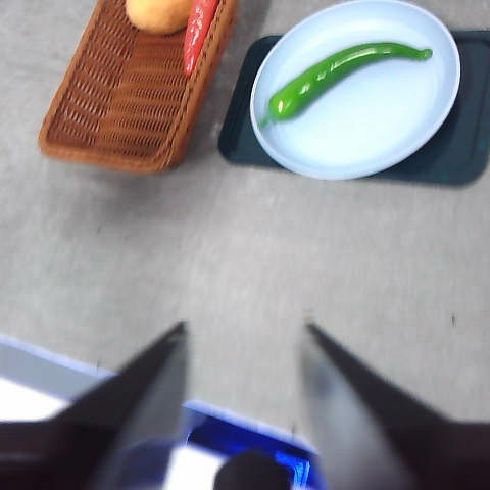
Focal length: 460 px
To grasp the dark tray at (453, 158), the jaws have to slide right.
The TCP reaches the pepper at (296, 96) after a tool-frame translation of five centimetres right, four centimetres up and thirty-six centimetres forward.
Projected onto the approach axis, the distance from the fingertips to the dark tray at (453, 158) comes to twenty-nine centimetres.
